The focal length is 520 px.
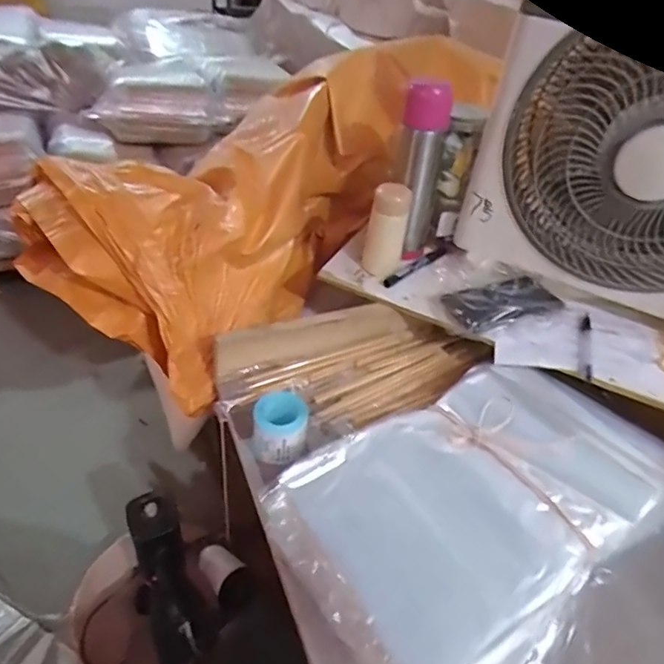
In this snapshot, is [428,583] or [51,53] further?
[51,53]

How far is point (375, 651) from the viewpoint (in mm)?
407

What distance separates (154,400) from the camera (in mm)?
1215

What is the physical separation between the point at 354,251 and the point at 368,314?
0.129 metres

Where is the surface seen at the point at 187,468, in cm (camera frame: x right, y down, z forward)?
(-30.1, 28.4, 108.3)

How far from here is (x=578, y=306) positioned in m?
0.732

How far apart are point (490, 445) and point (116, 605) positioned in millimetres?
659

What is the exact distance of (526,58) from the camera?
23.89 inches

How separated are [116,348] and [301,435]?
0.865 m

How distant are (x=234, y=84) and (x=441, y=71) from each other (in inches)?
28.59

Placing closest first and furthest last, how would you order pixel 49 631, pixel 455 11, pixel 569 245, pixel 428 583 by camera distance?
pixel 428 583
pixel 569 245
pixel 49 631
pixel 455 11

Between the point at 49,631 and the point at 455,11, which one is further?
the point at 455,11

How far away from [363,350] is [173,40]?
1.765 metres

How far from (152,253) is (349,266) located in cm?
27.6

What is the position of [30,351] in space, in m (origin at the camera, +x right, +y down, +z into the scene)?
(-0.721, 0.046, 1.240)

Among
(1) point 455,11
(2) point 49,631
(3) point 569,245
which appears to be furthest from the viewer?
(1) point 455,11

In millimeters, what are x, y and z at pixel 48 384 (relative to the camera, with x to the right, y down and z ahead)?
(-703, 131, 1289)

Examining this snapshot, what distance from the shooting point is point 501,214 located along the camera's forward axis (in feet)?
2.327

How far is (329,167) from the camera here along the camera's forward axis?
0.819 metres

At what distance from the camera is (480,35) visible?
1208 mm

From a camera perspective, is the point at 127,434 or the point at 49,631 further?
the point at 127,434

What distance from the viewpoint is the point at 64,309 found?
1202 millimetres

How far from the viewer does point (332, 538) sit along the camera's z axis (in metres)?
0.465
